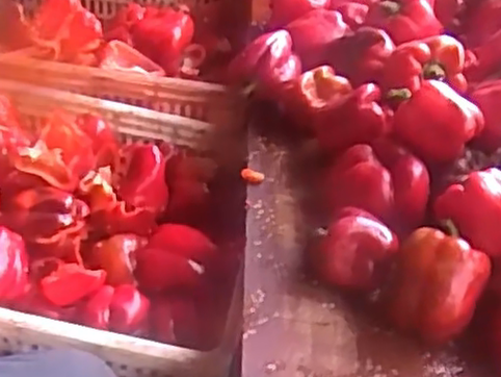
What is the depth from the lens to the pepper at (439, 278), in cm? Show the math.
Edge pixels: (456, 236), (413, 334)
Physical size across the line of sight ≈ 9.9 cm
Apparent size = √((456 − 413)² + (334 − 236)²) = 107 px
Focal length ≈ 710 px
Depth = focal length × physical size / apparent size = 710 × 9.9 / 107 = 65.7 cm
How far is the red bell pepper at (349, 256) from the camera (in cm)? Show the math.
Edge pixels: (310, 248), (398, 248)
Physical size across the line of sight ≈ 8.4 cm
Apparent size = 398 − 310 = 88 px
Depth = focal length × physical size / apparent size = 710 × 8.4 / 88 = 67.8 cm
